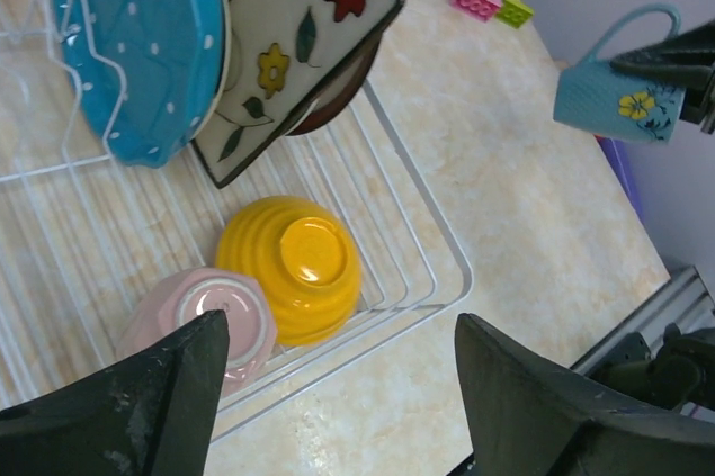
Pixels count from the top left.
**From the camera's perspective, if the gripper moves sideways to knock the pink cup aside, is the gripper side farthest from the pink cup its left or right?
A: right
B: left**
A

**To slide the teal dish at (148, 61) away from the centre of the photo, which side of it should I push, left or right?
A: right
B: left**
A

